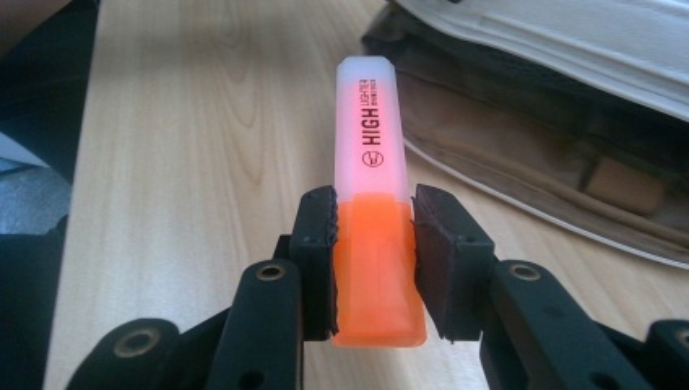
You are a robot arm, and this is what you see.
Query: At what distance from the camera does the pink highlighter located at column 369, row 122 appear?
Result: 11 cm
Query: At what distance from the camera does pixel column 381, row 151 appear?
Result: 10 cm
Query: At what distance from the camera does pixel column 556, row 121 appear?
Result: 18 cm
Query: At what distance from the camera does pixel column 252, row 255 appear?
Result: 16 cm
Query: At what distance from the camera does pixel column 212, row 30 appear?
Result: 25 cm
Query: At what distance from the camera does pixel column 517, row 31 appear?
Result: 13 cm
